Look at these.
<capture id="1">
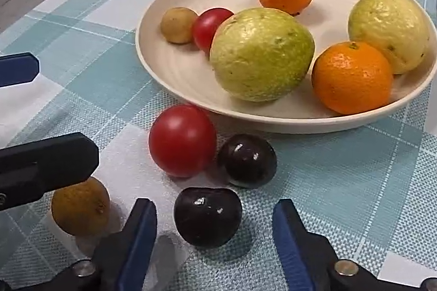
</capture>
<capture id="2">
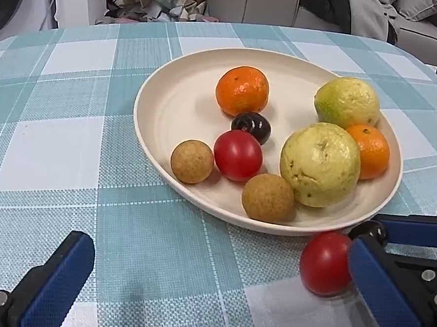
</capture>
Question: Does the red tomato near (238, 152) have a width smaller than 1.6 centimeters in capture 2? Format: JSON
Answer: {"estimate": false}

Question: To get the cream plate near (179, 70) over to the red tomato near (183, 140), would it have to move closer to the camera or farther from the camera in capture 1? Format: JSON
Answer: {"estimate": "closer"}

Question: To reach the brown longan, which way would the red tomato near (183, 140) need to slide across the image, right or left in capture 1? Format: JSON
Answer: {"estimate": "left"}

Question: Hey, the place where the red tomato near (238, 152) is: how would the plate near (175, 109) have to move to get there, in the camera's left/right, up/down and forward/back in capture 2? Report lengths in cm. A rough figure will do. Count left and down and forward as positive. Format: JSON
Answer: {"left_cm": -4, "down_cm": 3, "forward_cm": -6}

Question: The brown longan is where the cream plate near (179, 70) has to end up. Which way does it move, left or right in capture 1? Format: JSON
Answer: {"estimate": "left"}

